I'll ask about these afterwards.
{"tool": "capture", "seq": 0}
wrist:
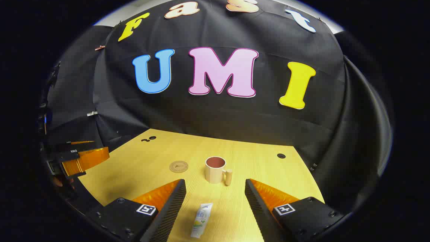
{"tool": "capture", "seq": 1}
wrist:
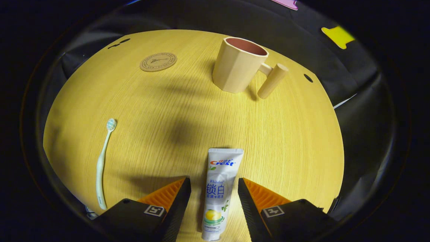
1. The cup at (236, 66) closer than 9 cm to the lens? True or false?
false
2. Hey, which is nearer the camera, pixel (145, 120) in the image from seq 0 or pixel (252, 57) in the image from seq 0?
pixel (252, 57) in the image from seq 0
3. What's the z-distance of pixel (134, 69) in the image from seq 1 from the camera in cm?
20.7 cm
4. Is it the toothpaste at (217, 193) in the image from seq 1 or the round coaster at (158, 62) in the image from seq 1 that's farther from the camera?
the round coaster
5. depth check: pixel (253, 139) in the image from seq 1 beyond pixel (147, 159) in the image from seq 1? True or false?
true
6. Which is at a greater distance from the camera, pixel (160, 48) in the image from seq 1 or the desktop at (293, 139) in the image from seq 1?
pixel (160, 48) in the image from seq 1
